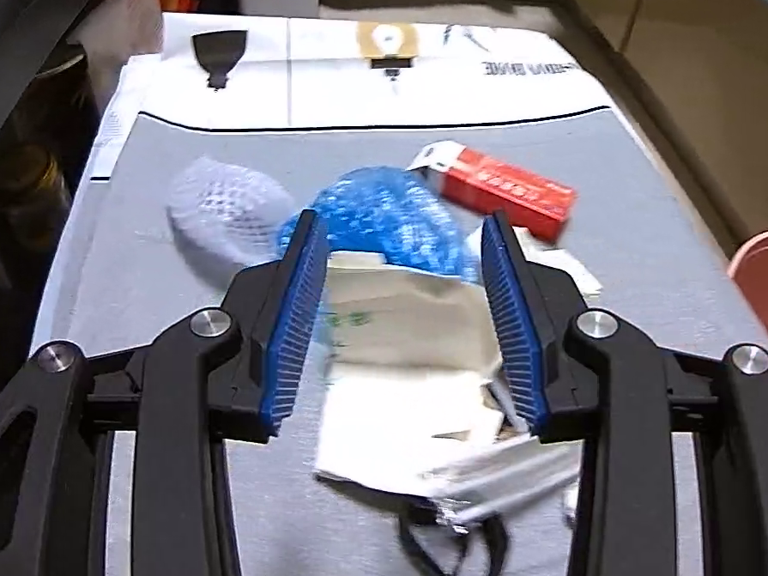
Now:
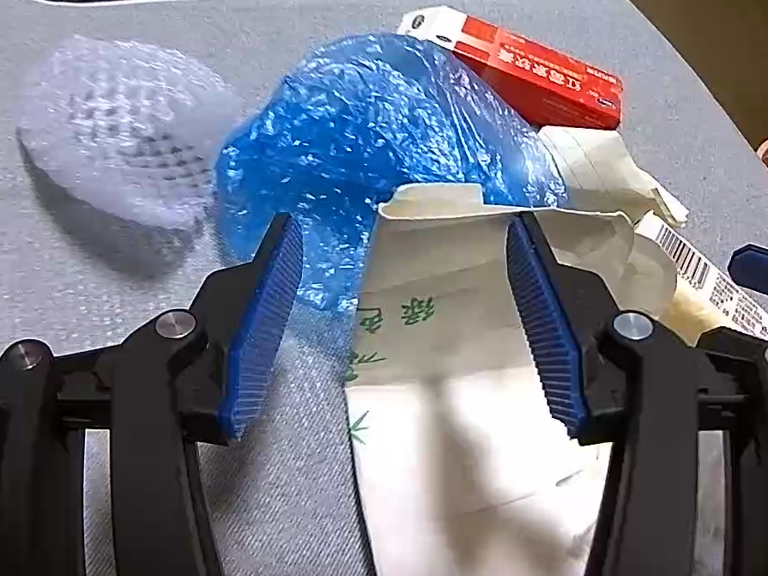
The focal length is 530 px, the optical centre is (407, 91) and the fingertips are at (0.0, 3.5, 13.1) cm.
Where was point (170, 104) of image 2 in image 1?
[251, 201]
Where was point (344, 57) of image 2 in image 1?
[357, 180]
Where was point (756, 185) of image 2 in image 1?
[692, 272]
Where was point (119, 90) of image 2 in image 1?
[225, 192]
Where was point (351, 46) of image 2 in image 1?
[363, 173]
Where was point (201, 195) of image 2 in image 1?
[270, 252]
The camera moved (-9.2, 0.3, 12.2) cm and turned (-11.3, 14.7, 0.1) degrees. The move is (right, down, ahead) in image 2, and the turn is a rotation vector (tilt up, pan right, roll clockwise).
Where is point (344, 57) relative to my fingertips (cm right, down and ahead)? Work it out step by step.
In image 1: (357, 180)
Lens distortion: small
Without the rotation = (357, 180) rotated by (11.3, -14.7, -0.1) degrees = (215, 76)
Parallax in x = 215 - 344 = -129 px
Pixels from centre = 215 - 407 = -192 px
Depth = (focal length × move right - pixels from centre × move ahead) / parallax = (530 × (-9.2) - (-192) × 12.2) / (-129) = (-4876 - (-2342.4)) / (-129) = -2533.6 / (-129) = 19.6 cm
Right of the camera = (x - centre x) × depth / focal length = (344 - 407) × 19.6 / 530 = -2.3 cm
Down from the camera = (y - centre y) × depth / focal length = (57 - 91) × 19.6 / 530 = -1.3 cm
Offset = (right, down, depth) - fingertips = (-2.3, -1.3, 19.6) - (0.0, 3.5, 13.1) = (-2.3, -4.8, 6.5) cm
If I closed now, would that point be between the fingertips? no
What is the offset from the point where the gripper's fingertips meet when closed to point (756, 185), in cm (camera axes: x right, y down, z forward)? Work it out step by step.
In image 1: (692, 272)
Lens distortion: large, but it mostly cancels out here
Without the rotation = (692, 272) rotated by (11.3, -14.7, -0.1) degrees = (527, 150)
Parallax in x = 527 - 756 = -229 px
Pixels from centre = 527 - 407 = 120 px
Depth = (focal length × move right - pixels from centre × move ahead) / parallax = (530 × (-9.2) - 120 × 12.2) / (-229) = (-4876 - 1464) / (-229) = -6340 / (-229) = 27.7 cm
Right of the camera ≈ 22.0 cm
Down from the camera ≈ 5.9 cm
Offset = (right, down, depth) - fingertips = (22.0, 5.9, 27.7) - (0.0, 3.5, 13.1) = (22.0, 2.4, 14.6) cm
If I closed now, would that point be between the fingertips? no
